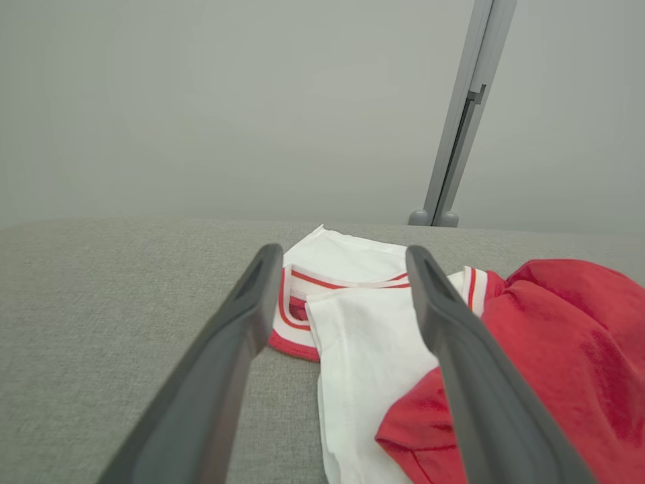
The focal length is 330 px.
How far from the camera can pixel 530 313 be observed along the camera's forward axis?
7.25 inches

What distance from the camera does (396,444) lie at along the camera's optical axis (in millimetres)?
156

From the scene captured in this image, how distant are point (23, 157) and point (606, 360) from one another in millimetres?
870

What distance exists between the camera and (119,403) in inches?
7.59

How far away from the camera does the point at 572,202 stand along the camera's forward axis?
66.0 centimetres

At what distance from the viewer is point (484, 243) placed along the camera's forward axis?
14.26 inches

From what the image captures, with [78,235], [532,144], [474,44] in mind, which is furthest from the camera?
[532,144]

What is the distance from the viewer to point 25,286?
0.905 ft

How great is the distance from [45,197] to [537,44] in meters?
0.95

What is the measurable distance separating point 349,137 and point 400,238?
0.30 meters

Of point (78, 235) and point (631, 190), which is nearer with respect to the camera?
point (78, 235)

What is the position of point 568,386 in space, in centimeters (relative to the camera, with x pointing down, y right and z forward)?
(7.3, 12.3, 15.3)

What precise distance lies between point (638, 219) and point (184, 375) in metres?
0.98

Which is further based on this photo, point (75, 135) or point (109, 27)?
point (75, 135)

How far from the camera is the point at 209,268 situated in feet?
0.98

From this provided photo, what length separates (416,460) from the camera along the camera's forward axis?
0.15m

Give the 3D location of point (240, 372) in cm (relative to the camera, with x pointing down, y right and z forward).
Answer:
(2.8, -1.8, 7.3)

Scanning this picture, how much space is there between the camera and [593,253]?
0.36 meters

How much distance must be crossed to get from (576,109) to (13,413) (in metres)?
0.82

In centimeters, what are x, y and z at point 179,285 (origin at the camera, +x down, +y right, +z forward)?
(3.5, -11.6, 27.8)

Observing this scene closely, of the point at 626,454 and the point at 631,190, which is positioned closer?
the point at 626,454

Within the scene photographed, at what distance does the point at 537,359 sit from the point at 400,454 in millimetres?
86

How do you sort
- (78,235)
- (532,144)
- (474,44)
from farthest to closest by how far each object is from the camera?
(532,144) > (474,44) > (78,235)
